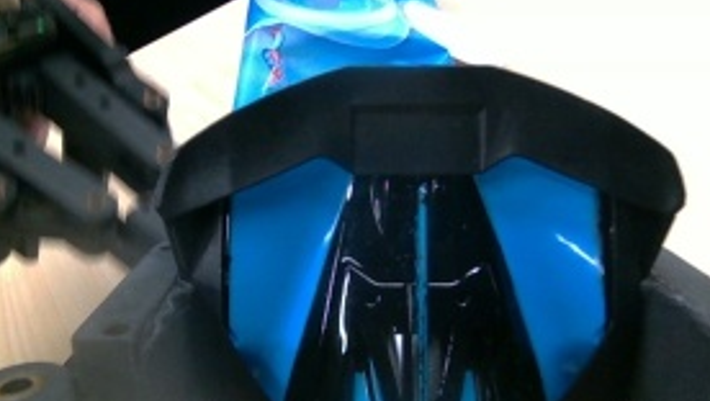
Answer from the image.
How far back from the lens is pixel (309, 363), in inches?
2.9 inches.

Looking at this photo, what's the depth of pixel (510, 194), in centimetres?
7.1 centimetres.

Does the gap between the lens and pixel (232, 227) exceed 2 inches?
Yep.

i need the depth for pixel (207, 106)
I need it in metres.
0.409 metres.

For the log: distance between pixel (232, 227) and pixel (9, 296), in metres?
0.295 metres.

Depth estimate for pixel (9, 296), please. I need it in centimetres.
30.4 centimetres.

